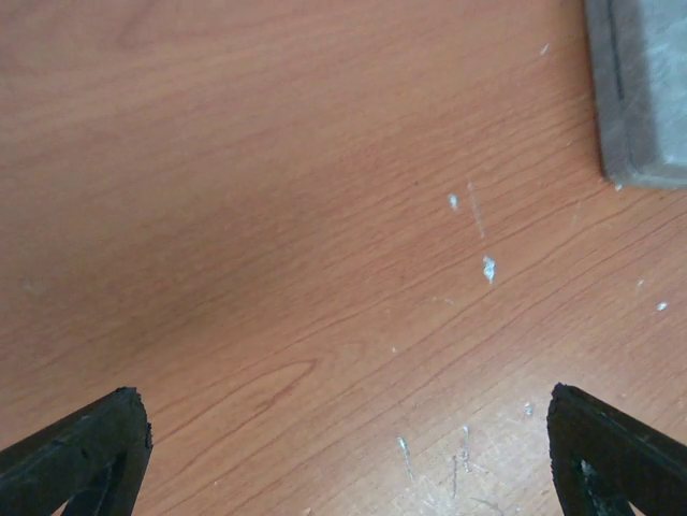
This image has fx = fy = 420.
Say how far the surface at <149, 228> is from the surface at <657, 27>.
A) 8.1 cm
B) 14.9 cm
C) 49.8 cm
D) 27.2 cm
D
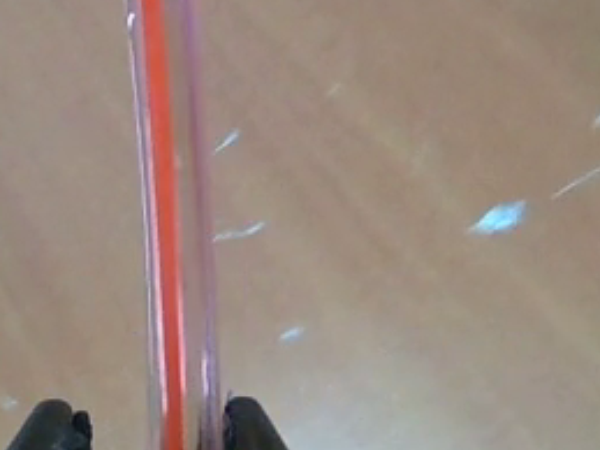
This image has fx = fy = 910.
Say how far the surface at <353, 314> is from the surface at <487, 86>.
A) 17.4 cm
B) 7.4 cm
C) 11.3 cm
B
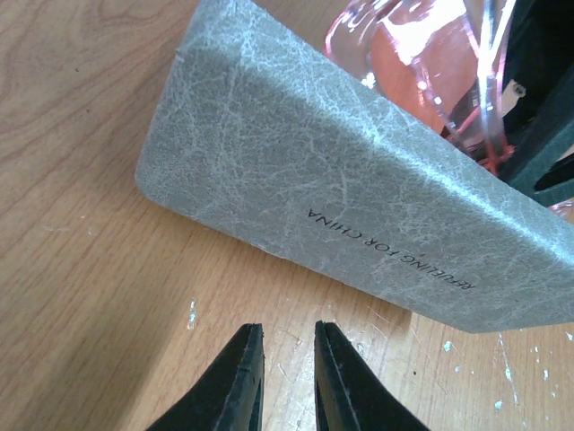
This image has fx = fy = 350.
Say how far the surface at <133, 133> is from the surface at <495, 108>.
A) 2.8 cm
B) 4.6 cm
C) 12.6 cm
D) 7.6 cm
C
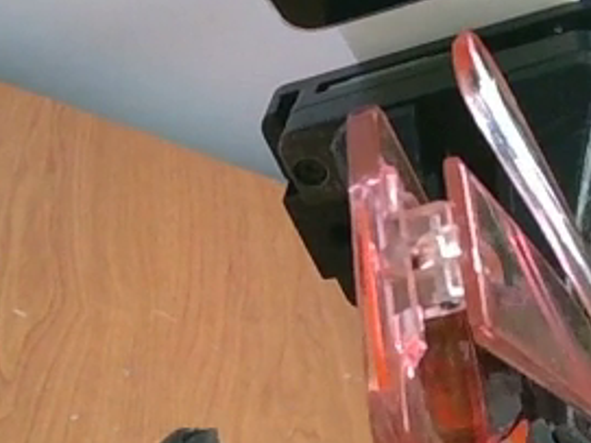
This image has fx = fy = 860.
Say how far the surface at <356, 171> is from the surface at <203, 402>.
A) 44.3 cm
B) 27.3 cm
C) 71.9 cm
A
